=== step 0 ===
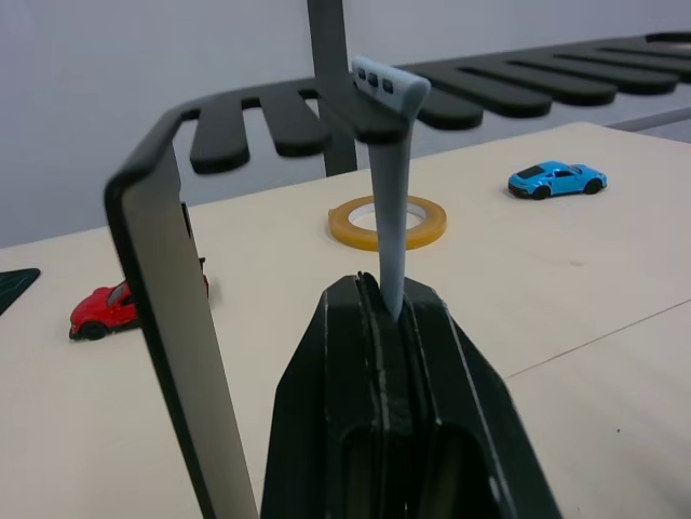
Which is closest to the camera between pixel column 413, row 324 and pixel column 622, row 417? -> Pixel column 413, row 324
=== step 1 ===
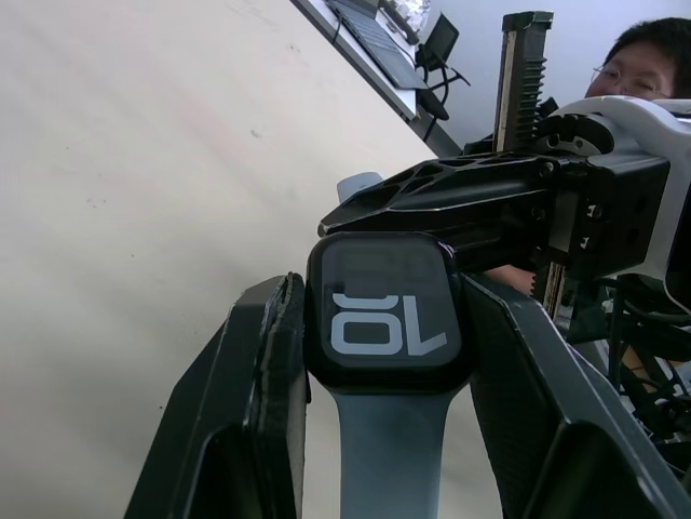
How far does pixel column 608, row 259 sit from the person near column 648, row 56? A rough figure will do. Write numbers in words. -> Ninety-six centimetres
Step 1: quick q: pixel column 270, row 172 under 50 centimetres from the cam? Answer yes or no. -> Yes
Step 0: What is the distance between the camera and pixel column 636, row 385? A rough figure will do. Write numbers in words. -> Twenty-two centimetres
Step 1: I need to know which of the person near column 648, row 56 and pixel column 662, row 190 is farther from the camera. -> The person near column 648, row 56
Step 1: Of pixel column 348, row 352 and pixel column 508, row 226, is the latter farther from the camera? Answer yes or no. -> Yes
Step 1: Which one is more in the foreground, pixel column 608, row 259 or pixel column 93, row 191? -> Pixel column 608, row 259
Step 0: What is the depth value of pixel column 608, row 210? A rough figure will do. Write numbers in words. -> Forty-one centimetres
